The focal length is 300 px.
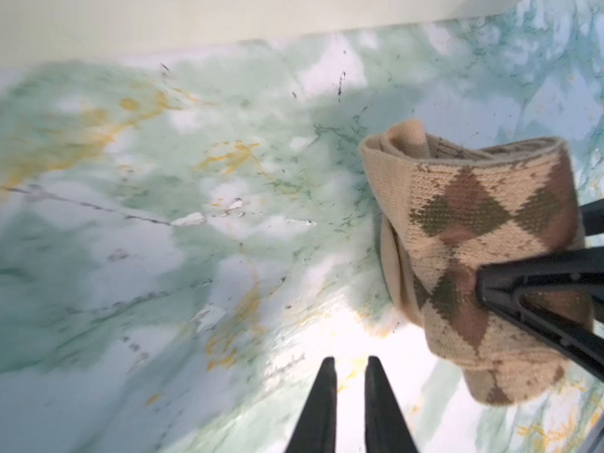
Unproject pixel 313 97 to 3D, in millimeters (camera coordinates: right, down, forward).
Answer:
(6, -57, 136)

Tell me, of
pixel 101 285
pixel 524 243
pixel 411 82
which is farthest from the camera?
pixel 411 82

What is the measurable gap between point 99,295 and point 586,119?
356 mm

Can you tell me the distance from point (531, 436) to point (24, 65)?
0.32m

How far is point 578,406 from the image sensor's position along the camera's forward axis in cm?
21.5

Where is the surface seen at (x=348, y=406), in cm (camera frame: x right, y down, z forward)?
(2.4, 7.8, 14.5)

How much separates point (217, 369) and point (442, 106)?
0.17m

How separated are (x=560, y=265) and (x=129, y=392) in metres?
0.15

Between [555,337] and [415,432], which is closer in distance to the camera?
[555,337]

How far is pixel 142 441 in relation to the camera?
118 millimetres

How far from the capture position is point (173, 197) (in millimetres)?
119

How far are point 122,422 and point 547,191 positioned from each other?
0.15 m

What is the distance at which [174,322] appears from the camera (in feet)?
0.39

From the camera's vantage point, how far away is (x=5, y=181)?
10.4 centimetres

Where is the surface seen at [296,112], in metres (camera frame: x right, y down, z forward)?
(-0.001, -0.049, 0.134)

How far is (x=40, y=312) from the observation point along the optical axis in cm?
10.8

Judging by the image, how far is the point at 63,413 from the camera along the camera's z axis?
0.362 ft

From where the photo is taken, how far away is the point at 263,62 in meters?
0.13

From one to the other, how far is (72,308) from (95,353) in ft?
0.05

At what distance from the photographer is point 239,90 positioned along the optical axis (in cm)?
12.5

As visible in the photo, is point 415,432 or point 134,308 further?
point 415,432

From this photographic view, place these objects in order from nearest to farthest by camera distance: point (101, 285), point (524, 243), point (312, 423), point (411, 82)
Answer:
point (312, 423) < point (524, 243) < point (101, 285) < point (411, 82)
